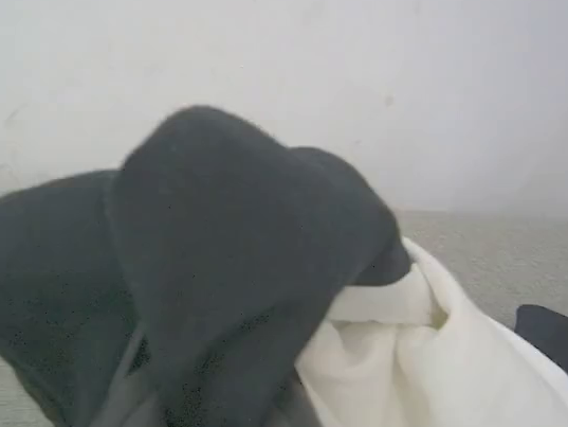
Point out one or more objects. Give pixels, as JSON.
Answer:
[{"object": "garment", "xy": [237, 220]}]

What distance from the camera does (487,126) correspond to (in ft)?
1.91

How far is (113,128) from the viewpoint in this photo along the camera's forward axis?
477mm

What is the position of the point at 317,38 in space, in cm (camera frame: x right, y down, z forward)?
(2.8, -15.5, 47.3)

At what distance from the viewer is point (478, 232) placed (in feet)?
1.43

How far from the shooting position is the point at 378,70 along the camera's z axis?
1.669 ft

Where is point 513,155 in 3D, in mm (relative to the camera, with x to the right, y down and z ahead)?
(252, -64, 615)

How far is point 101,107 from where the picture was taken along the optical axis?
0.46 meters

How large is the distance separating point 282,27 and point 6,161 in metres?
0.29

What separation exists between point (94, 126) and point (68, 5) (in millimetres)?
110

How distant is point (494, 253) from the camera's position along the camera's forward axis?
40.7 centimetres

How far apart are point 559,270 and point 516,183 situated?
0.26 metres

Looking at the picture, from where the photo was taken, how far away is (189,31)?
44.1 centimetres

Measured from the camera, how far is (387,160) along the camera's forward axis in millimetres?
578
